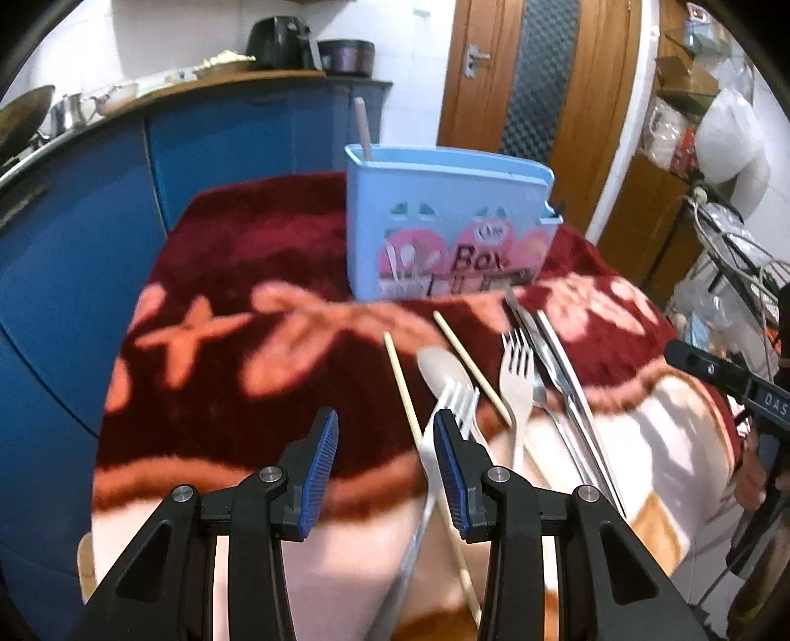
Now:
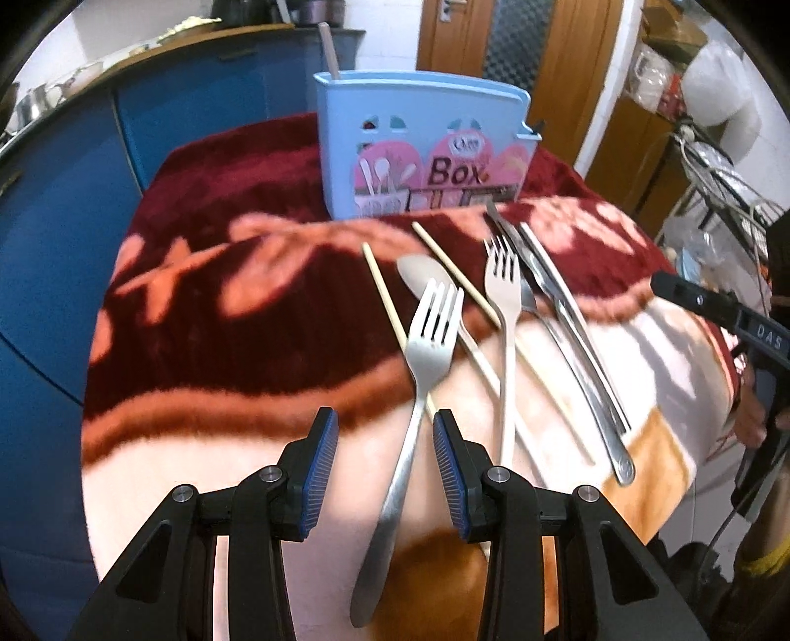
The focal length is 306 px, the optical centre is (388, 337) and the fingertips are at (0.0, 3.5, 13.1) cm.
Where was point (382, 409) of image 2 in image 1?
[395, 502]
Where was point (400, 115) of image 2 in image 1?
[428, 202]
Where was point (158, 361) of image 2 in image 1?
[177, 427]
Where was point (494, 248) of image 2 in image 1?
[511, 341]
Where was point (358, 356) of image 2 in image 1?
[374, 449]
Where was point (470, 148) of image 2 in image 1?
[494, 235]
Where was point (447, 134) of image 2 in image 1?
[473, 222]
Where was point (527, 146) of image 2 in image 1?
[549, 229]
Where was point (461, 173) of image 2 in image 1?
[484, 260]
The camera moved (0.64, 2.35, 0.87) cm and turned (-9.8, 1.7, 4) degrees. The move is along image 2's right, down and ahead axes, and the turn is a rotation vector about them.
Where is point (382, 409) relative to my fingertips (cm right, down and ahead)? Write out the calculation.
In image 1: (395, 502)
Lens distortion: too large to triangulate
Depth by eye ≈ 13.9 cm
Right of the camera = (x - centre x) * depth / focal length = (382 - 388) * 13.9 / 306 = -0.3 cm
Down from the camera = (y - centre y) * depth / focal length = (409 - 337) * 13.9 / 306 = 3.3 cm
From the fingertips = (right, down, depth) - fingertips = (-0.3, 3.3, 13.9) - (0.0, 3.5, 13.1) = (-0.3, -0.2, 0.8) cm
If I closed now, would that point be between the fingertips? maybe
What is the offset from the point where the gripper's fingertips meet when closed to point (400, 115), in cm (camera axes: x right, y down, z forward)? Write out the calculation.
In image 1: (428, 202)
Lens distortion: too large to triangulate
Depth by eye ≈ 15.9 cm
Right of the camera ≈ 0.8 cm
Down from the camera ≈ -14.4 cm
From the fingertips = (right, down, depth) - fingertips = (0.8, -14.4, 15.9) - (0.0, 3.5, 13.1) = (0.8, -17.9, 2.8) cm
If I closed now, would that point be between the fingertips? no
